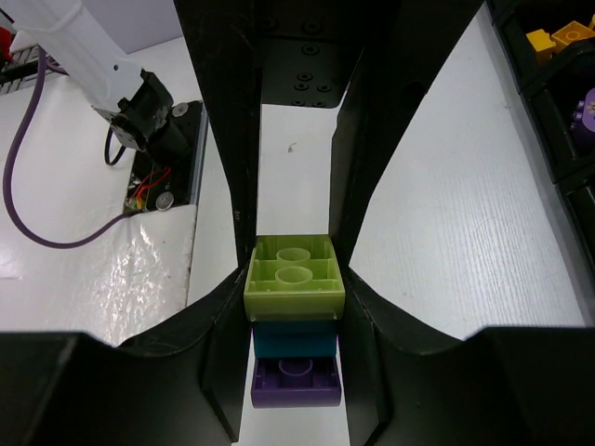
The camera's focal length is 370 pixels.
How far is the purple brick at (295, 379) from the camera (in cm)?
12.1
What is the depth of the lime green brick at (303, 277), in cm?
12.3
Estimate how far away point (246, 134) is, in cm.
11.9
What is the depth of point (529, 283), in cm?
35.1
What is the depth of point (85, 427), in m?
0.039
